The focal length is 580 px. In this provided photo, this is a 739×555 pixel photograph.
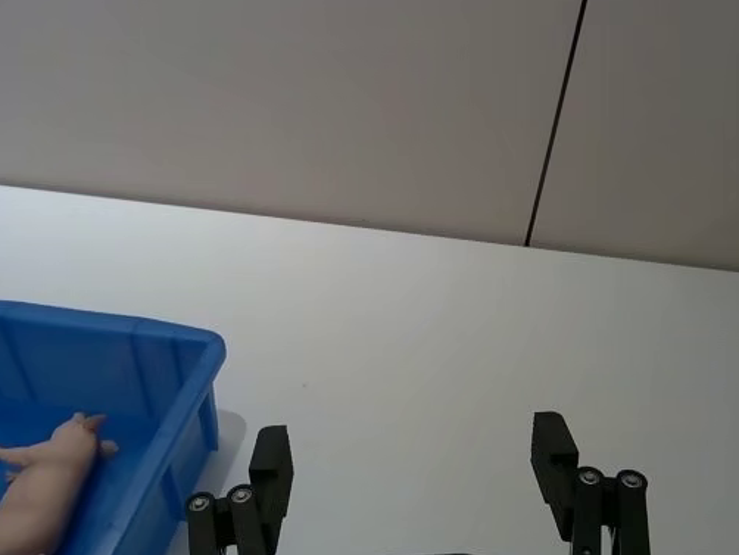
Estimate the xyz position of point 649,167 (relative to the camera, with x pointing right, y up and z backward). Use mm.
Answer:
(245, 96, -495)

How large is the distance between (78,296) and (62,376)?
0.128 m

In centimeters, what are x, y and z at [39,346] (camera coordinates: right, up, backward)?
(-18.5, -3.9, -33.1)

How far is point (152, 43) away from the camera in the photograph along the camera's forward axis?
501 millimetres

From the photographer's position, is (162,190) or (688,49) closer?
(688,49)

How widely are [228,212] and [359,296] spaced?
0.190 meters

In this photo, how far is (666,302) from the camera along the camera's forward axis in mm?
485

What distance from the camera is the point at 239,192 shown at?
570 millimetres

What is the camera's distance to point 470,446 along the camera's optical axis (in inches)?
13.81

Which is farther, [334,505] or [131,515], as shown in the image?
[334,505]

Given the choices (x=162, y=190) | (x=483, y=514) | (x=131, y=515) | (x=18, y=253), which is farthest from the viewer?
(x=162, y=190)

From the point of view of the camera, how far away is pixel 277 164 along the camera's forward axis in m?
0.547

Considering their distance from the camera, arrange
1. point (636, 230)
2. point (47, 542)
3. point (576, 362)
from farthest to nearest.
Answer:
point (636, 230) → point (576, 362) → point (47, 542)

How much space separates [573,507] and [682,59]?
1.402 ft

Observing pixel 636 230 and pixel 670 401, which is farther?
pixel 636 230

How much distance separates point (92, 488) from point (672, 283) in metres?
0.477

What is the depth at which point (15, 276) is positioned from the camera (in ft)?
1.542

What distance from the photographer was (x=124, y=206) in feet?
1.869

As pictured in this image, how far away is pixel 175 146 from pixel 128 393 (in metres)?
0.286

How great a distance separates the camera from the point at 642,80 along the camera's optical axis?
458 mm

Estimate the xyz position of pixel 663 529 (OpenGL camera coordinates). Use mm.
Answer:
(162, -139, -308)

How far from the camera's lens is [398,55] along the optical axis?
1.564 feet

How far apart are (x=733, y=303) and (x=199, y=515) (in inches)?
19.64
